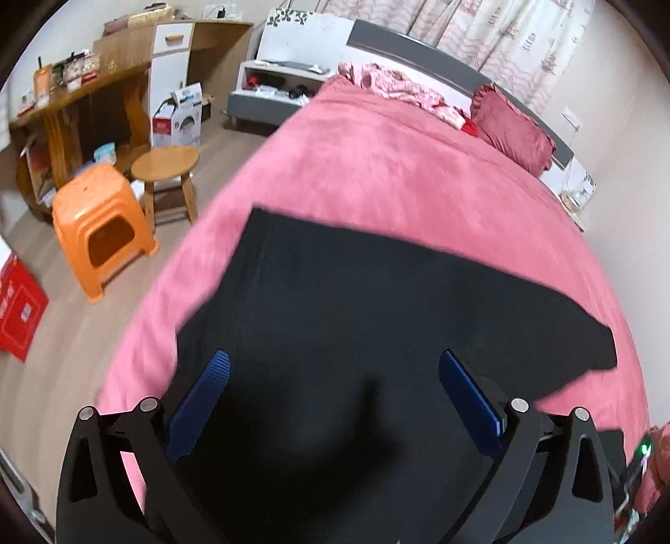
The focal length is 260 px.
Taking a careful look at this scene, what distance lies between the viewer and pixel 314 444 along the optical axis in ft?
0.469

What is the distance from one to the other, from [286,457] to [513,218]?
65.8 cm

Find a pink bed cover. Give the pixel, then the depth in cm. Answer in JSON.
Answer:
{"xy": [398, 168], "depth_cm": 44.1}

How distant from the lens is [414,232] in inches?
12.90

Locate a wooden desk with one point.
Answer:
(84, 92)

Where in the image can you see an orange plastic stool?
(101, 222)

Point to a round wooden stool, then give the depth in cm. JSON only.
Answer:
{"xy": [166, 161], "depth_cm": 66.3}

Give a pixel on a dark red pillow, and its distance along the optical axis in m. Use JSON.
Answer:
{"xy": [511, 130], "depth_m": 1.172}

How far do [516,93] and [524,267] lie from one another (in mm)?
1669

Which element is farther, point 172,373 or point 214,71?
point 214,71

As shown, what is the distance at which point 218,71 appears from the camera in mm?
1281

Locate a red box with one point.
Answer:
(17, 310)

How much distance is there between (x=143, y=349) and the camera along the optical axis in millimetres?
160

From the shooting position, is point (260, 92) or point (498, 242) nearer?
point (498, 242)

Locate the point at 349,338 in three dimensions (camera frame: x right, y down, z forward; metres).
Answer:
(0.011, 0.045, 0.191)

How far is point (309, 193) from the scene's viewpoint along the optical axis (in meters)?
0.322

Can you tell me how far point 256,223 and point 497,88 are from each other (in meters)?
1.787

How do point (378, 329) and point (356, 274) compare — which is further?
point (356, 274)

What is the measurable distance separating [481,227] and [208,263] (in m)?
0.428

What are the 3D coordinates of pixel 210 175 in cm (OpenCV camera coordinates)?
(-58.1, -47.7, 102.8)

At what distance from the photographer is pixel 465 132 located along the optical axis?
109.6cm

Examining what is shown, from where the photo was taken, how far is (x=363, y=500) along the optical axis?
0.124m

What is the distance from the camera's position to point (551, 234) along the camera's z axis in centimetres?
61.4
